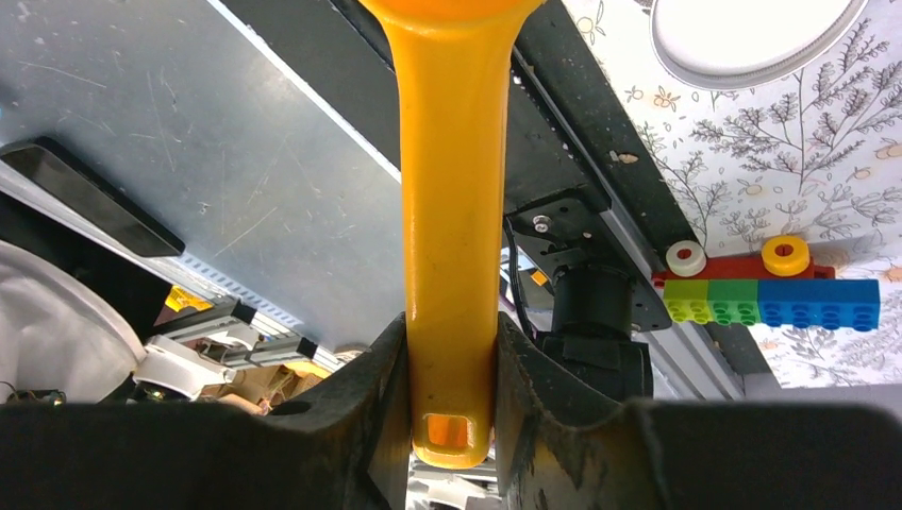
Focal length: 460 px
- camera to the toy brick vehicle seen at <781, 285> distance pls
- 0.318 meters
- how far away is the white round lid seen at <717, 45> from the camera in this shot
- 0.228 meters
